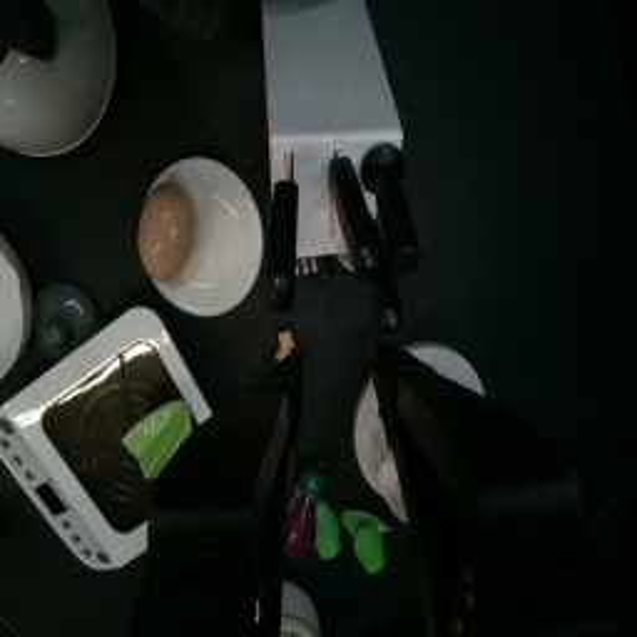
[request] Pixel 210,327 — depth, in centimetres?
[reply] From the viewpoint of this photo, pixel 210,327 is 35.4 cm away.
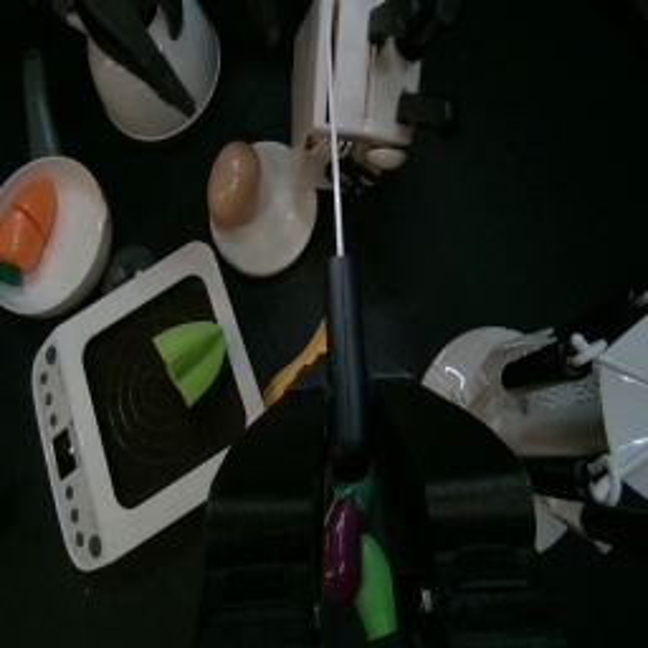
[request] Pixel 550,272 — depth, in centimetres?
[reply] From the viewpoint of this photo, pixel 550,272 is 34.6 cm away.
